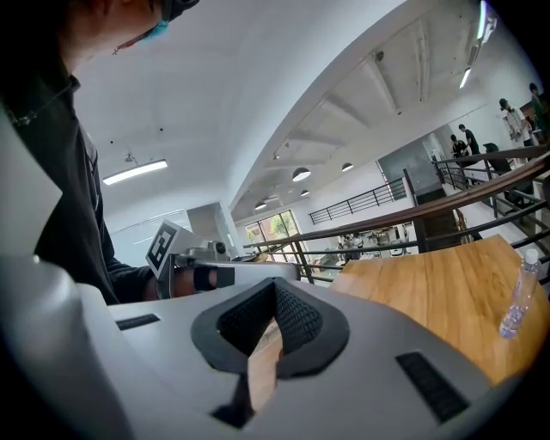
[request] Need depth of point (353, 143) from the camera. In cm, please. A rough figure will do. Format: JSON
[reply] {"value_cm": 522}
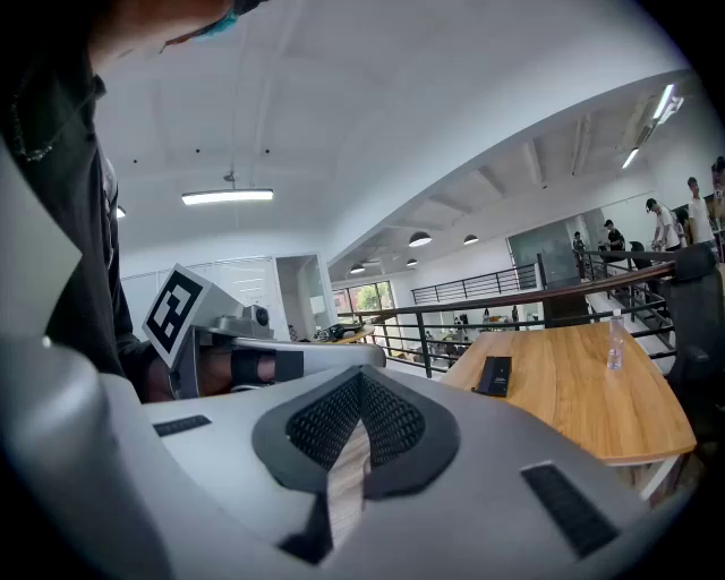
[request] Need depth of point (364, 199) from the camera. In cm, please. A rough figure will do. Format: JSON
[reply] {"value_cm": 237}
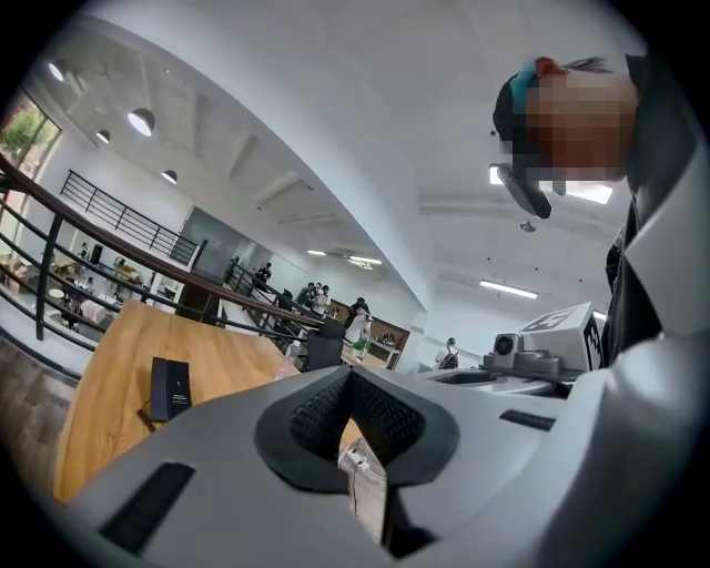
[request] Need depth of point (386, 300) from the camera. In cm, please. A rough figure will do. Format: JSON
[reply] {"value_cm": 546}
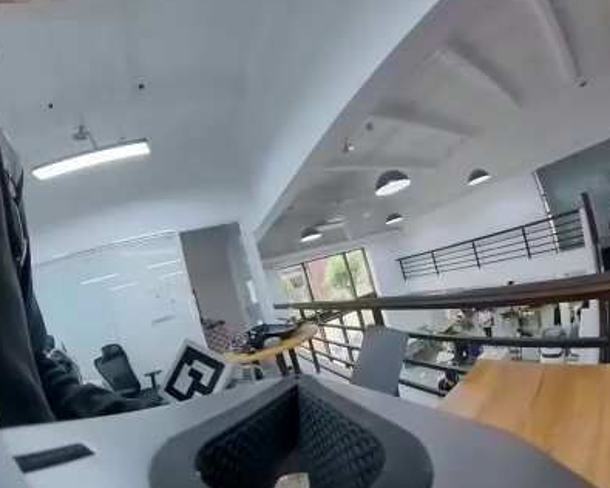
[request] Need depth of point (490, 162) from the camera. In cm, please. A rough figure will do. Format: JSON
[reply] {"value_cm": 503}
